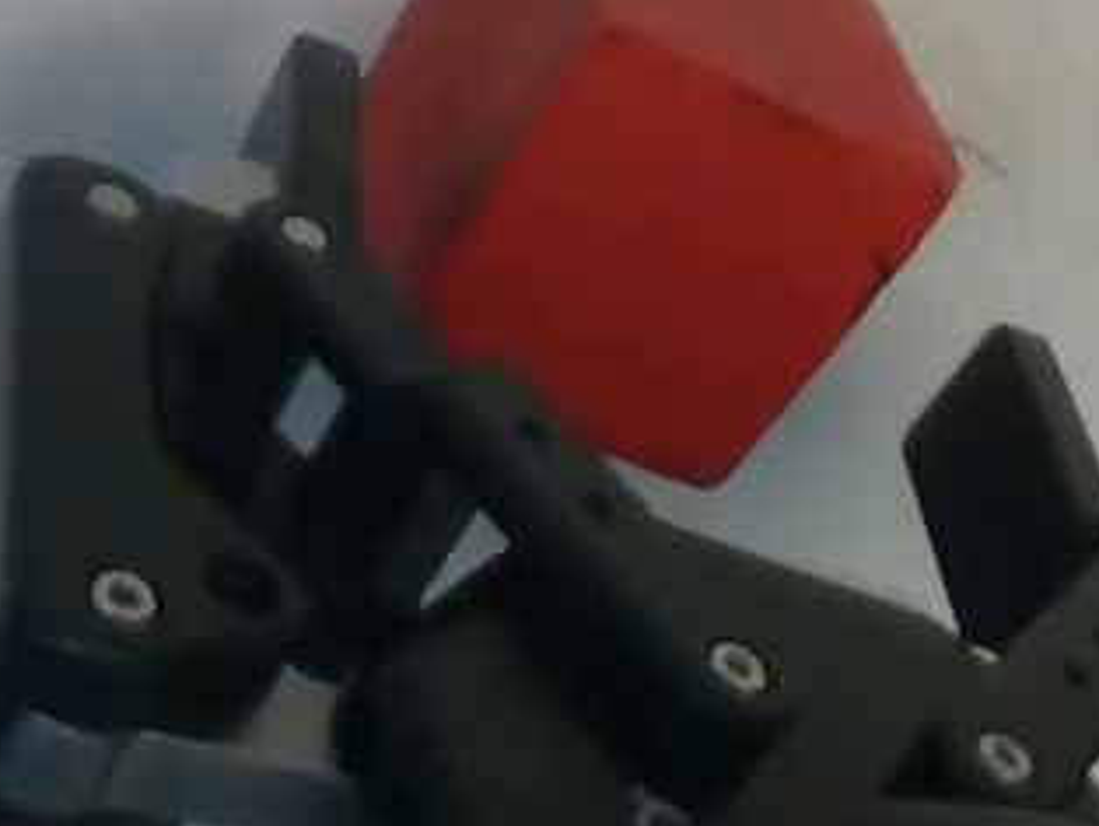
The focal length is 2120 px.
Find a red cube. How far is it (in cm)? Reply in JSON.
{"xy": [659, 155], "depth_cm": 21.8}
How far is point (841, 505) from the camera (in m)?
0.33
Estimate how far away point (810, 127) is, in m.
0.22
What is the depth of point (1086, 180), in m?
0.29
